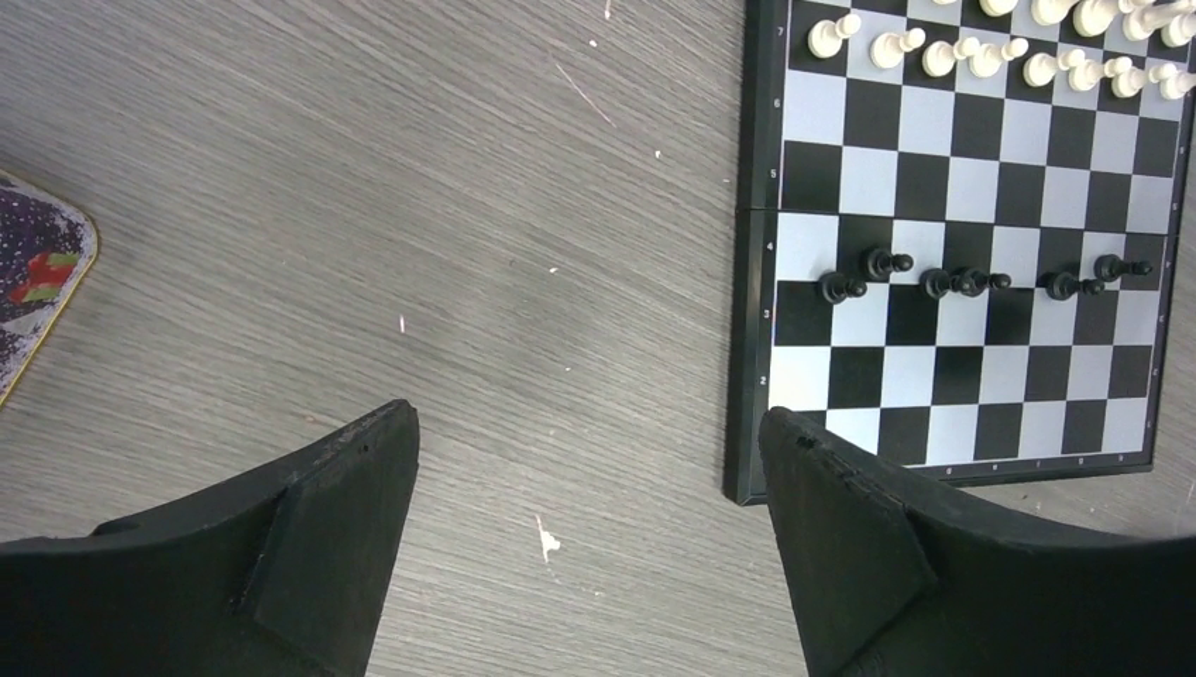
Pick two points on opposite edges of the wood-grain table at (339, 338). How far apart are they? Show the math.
Real size: about 28.1 cm
Opposite edges: (50, 338), (728, 338)
Apparent size = 728 - 50 = 678 px
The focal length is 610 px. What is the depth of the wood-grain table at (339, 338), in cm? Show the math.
Depth = focal length * real size / apparent size = 610 * 28.1 / 678 = 25.3 cm
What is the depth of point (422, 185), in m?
0.26
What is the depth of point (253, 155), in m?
0.24
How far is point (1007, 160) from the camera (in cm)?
31.3
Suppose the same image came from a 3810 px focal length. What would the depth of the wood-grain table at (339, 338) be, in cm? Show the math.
Depth = focal length * real size / apparent size = 3810 * 28.1 / 678 = 157.9 cm
